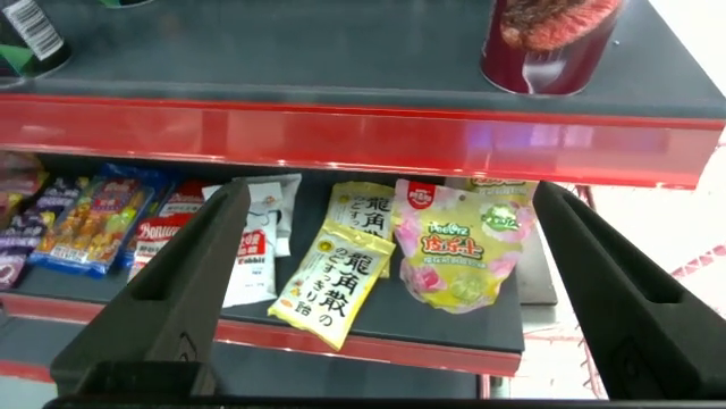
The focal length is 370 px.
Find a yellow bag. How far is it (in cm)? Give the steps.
Position in the image: (323, 294)
Opposite edges: (304, 329), (359, 230)
Span in pixels = √((359 - 304)² + (329 - 230)²) = 113 px
Physical span ≈ 18.5 cm
Distance from the camera = focal length · physical span / span in pixels = 370 · 18.5 / 113 = 60.6 cm
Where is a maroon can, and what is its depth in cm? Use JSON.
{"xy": [548, 40], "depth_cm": 18.9}
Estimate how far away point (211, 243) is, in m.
0.092
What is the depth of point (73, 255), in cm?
64.1
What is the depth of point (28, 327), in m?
0.722
